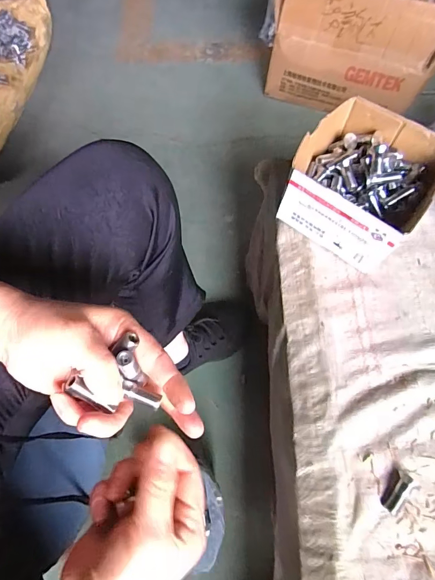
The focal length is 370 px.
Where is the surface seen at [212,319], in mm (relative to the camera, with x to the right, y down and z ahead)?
(-11, 53, 661)

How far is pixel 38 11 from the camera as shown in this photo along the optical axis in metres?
1.09

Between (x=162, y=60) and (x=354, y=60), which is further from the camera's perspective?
(x=162, y=60)

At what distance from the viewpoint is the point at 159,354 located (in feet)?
0.80

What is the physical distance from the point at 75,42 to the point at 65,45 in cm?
3.5

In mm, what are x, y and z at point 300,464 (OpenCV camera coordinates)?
(78, 167, 364)

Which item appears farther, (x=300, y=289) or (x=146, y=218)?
(x=300, y=289)

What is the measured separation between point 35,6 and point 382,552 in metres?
1.50

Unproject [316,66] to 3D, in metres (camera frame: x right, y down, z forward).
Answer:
(0.232, -0.528, 0.889)

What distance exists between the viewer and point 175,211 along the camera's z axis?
384mm

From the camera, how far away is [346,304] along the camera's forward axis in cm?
42.0

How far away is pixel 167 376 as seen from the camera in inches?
9.41

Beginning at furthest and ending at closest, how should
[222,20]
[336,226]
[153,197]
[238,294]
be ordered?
1. [222,20]
2. [238,294]
3. [336,226]
4. [153,197]

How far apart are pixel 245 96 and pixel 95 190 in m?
0.83

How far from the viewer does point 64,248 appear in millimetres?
341

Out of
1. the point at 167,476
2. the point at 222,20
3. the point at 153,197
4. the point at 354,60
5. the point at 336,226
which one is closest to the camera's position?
the point at 167,476

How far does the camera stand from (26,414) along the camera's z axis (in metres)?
0.39

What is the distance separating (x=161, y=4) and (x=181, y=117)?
559 millimetres

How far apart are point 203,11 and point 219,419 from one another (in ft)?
4.38

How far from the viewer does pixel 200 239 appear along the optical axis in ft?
2.65

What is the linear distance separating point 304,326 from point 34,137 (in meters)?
0.82

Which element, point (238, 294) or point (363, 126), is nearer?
point (363, 126)

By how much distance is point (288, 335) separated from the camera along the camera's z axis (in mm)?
419
